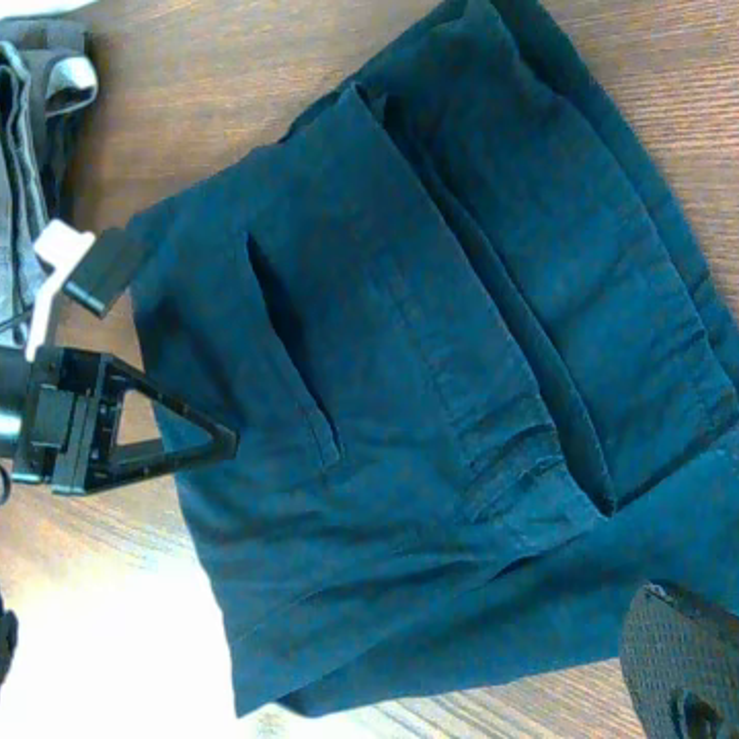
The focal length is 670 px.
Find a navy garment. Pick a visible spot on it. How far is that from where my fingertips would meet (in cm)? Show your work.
Where the fingertips would meet: at (314, 611), depth ~ 9.5 cm
Navy garment: at (430, 304), depth ~ 30.9 cm
Ahead = object depth - fingertip depth = 30.9 - 9.5 = 21.4 cm
Right of the fingertips ~ 5.3 cm
Down from the fingertips ~ -6.4 cm
Distance = sqrt(ahead**2 + right**2 + down**2) = sqrt(21.4**2 + 5.3**2 + (-6.4)**2) = 23.0 cm
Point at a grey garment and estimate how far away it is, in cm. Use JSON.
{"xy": [15, 81], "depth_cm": 51.1}
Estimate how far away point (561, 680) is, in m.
0.272
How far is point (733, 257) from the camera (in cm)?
24.3
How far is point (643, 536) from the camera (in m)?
0.253
